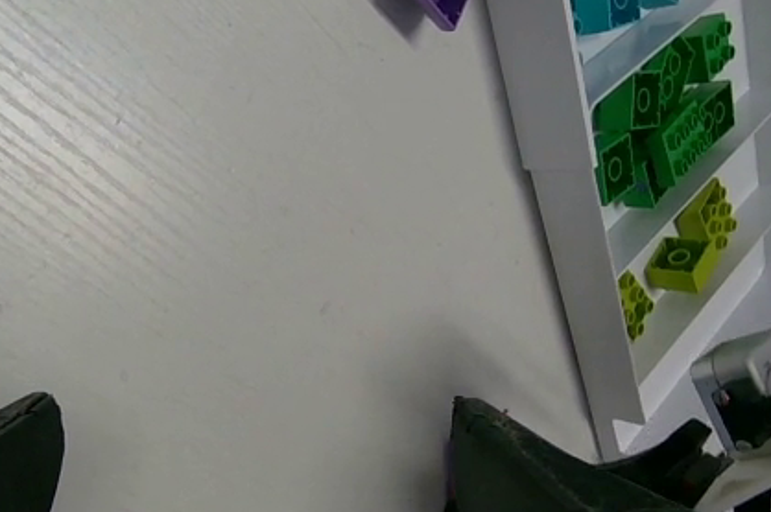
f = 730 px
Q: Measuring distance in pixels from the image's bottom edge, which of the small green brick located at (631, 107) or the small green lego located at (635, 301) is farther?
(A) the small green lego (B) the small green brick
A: B
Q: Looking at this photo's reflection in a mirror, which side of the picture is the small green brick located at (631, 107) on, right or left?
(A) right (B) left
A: B
